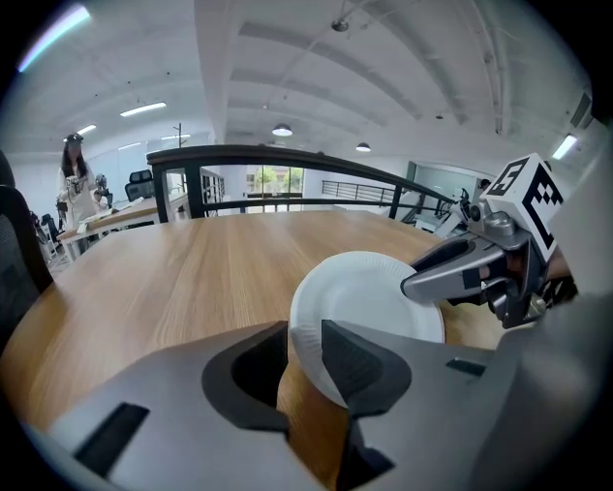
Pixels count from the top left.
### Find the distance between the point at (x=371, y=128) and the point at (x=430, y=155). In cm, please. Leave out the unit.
244.6

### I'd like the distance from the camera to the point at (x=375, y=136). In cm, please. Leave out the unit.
471.7

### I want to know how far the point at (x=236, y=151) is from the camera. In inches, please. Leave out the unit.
19.5

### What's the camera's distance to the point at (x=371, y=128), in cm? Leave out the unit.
460.0

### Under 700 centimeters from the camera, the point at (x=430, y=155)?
yes

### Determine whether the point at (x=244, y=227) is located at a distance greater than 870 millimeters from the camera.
no

